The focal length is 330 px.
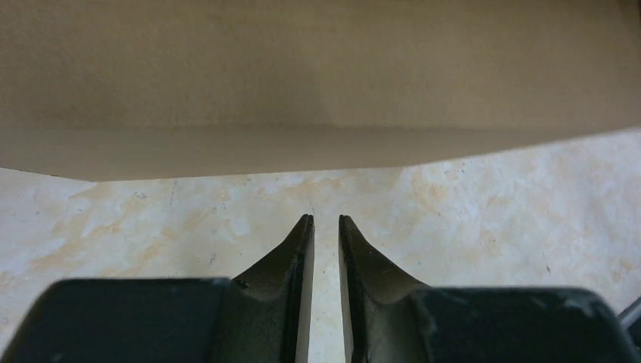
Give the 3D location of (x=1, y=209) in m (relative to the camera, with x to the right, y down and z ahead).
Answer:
(-0.204, 0.018, 0.204)

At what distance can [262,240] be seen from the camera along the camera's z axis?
0.252 metres

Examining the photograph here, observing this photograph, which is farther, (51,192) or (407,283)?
(51,192)

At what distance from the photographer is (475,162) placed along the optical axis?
335 millimetres

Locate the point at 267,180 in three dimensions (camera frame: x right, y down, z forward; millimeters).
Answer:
(-46, -1, 262)

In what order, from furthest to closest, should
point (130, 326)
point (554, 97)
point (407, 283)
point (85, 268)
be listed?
1. point (85, 268)
2. point (554, 97)
3. point (407, 283)
4. point (130, 326)

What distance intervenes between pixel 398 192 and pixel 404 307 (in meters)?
0.267

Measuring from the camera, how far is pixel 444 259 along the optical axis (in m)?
0.302

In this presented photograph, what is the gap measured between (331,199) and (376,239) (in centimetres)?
5.3

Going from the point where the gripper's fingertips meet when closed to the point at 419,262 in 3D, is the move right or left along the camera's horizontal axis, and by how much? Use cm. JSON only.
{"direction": "right", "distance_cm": 8.4}

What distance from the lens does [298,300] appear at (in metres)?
0.070

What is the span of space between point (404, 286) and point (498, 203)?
306mm

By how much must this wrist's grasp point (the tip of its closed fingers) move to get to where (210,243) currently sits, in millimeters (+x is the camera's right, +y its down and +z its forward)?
(-85, 26, 91)

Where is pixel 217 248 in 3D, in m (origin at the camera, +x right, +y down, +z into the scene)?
(-0.080, 0.049, 0.241)

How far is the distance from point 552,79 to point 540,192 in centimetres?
27.9

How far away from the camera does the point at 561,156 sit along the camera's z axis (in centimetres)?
37.8

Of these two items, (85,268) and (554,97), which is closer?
(554,97)

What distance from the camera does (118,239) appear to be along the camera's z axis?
221 millimetres

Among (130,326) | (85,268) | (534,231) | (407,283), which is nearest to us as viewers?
(130,326)

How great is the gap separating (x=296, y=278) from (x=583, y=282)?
407 millimetres

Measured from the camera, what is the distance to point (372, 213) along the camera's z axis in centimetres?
28.6

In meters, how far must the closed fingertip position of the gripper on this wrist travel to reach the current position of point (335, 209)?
0.127

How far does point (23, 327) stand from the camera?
3.1cm

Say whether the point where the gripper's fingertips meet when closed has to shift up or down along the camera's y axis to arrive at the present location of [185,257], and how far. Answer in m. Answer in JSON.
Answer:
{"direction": "down", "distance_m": 0.035}

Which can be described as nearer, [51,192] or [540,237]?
[51,192]

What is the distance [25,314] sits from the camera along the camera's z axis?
0.652 ft

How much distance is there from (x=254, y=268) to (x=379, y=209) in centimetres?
21.2
